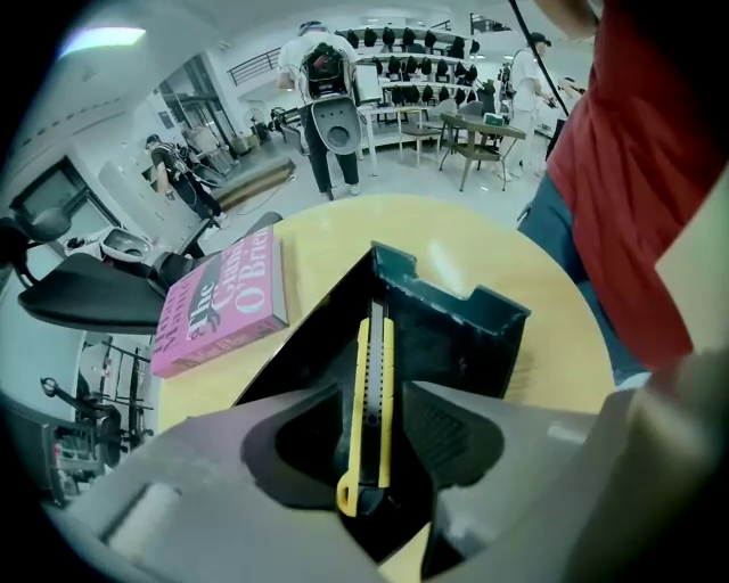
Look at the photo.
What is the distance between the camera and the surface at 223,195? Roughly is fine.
2.2 m

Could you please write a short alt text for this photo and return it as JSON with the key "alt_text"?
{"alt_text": "Fisheye view of a round table holding a pink book and a black tray, with a yellow utility knife in front and people in the room beyond"}

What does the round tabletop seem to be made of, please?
Wood or wood-look laminate

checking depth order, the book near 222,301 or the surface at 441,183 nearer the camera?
the book near 222,301

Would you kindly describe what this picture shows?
A wide-angle view from a gripper shows a yellow and black utility knife by a black tray on a round table with a pink book, while several people stand in a bright room around it.

